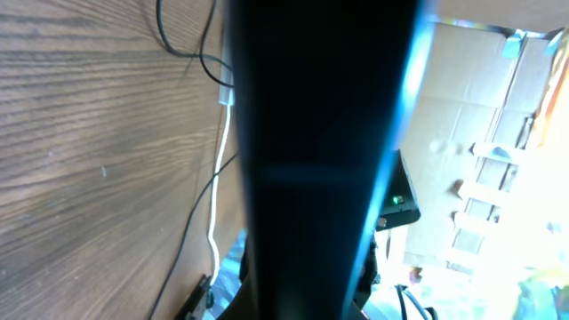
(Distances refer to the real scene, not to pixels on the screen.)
Question: Could you work out the distance between the spot at <148, 235> and the spot at <455, 305>?
Answer: I'd say 1171 millimeters.

Question: Depth-wise, the spot at <495, 208> or the spot at <25, 198>: which comes first?
Answer: It looks like the spot at <25, 198> is nearer.

Question: Distance from the spot at <132, 106> to the spot at <156, 153>?
Answer: Close to 81 millimeters.

Question: How much more distant from the viewpoint is the spot at <156, 153> than the spot at <132, 106>?
Answer: Approximately 65 millimeters.

Question: I'd like the distance from the camera to the spot at <455, 305>.
Answer: Its depth is about 1085 millimeters.

